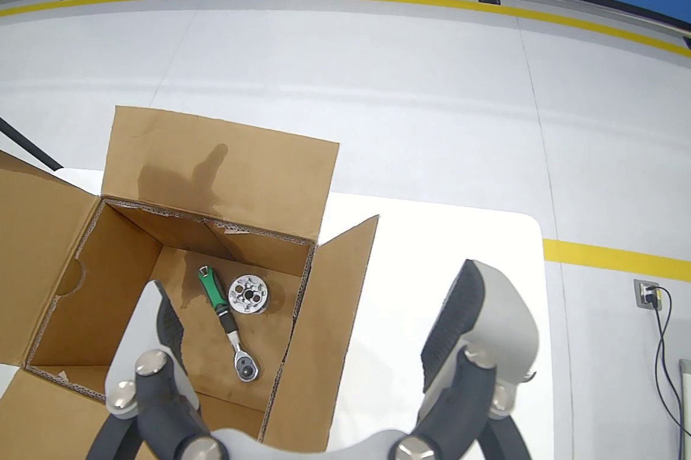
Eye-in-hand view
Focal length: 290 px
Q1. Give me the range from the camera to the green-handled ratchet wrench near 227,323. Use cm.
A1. 44.7 centimetres, roughly.

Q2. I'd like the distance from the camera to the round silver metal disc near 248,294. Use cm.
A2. Somewhere near 42.9 centimetres.

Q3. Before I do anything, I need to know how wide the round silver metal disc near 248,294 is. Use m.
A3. Best guess: 0.059 metres.

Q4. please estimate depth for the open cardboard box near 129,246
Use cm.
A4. I'd estimate 43.7 centimetres.

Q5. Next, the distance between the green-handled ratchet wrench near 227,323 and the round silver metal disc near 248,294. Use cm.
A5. 6.2 centimetres or so.

